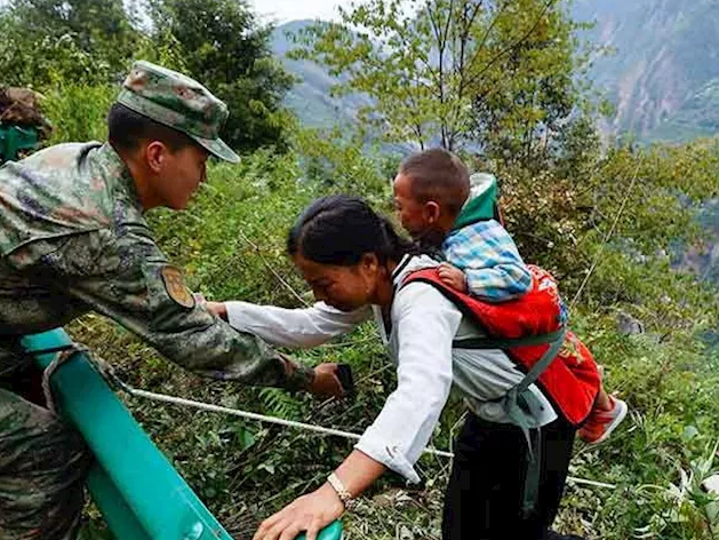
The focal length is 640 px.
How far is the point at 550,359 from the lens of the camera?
6.86 feet

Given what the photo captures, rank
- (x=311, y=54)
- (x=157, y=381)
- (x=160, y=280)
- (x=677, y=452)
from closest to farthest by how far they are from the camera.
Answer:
(x=160, y=280)
(x=677, y=452)
(x=157, y=381)
(x=311, y=54)

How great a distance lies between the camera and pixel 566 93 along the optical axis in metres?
18.8

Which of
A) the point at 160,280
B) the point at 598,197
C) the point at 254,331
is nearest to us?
the point at 160,280

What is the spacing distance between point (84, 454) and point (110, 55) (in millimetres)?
15943

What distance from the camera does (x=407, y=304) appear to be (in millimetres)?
1911

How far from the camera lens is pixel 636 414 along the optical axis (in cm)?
336

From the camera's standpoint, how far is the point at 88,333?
14.8 ft

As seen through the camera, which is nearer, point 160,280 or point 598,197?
point 160,280

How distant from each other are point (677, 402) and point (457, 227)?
96.0 inches

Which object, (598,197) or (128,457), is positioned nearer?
(128,457)

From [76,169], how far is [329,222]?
2.61ft

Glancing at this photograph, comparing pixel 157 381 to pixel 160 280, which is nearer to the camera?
pixel 160 280

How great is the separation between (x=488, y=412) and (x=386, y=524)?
88cm

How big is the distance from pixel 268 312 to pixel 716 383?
3.50m

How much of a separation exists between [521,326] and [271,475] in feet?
5.38

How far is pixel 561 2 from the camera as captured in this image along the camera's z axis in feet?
45.8

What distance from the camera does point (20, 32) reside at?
20710 millimetres

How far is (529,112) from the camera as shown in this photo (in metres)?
15.0

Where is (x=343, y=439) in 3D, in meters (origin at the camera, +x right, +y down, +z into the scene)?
(-0.06, 0.85, 3.22)

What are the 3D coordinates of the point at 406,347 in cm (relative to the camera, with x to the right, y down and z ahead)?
(14, 22, 181)

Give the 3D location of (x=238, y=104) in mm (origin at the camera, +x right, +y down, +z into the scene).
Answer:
(-2923, -4146, 16988)

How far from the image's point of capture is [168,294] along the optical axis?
81.0 inches
